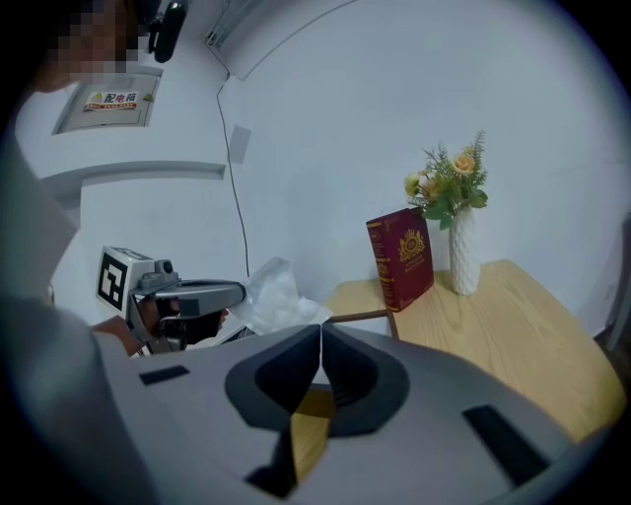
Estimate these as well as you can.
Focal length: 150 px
Q: Tell which is farther away: the spot seen at (274, 294) or pixel (432, 216). Answer in a sentence.
A: Pixel (432, 216) is further away.
Q: How far are the spot seen at (274, 294) and pixel (265, 137) from each other? Tell me briefly.
A: roughly 77.3 cm
Q: Need depth of pixel (259, 192) from the camera. Answer in a sentence.
A: That's 68.2 cm.
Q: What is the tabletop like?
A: It is a light wood-grain tabletop with a rounded edge.
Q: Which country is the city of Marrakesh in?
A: Morocco
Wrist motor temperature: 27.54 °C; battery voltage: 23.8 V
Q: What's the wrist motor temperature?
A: 27.54 °C
Q: For my depth test, please say which of pixel (199, 195) and pixel (246, 237) is the farther object. Answer in a sentence.
A: My answer is pixel (246, 237).
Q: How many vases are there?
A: Just one
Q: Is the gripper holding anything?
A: A gold-coloured piece shows between the dark jaws, but it's unclear whether it is being held.
